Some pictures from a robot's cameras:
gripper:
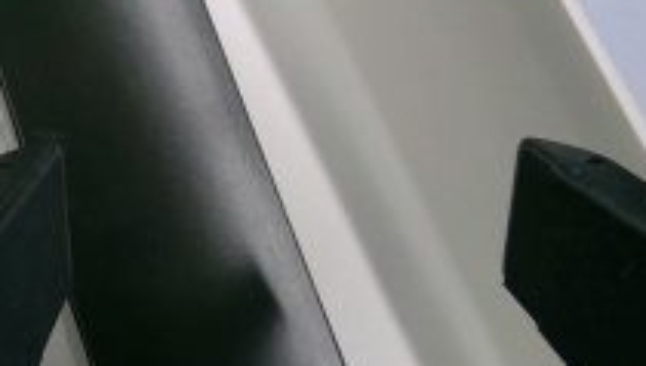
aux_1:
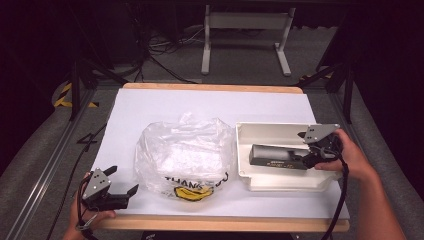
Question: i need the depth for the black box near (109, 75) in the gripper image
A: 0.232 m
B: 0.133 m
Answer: B: 0.133 m

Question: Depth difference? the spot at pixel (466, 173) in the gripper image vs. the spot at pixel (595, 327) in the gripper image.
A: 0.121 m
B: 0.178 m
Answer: A: 0.121 m

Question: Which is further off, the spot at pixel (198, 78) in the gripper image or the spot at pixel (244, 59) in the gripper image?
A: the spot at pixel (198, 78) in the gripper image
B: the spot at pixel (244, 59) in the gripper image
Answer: B: the spot at pixel (244, 59) in the gripper image

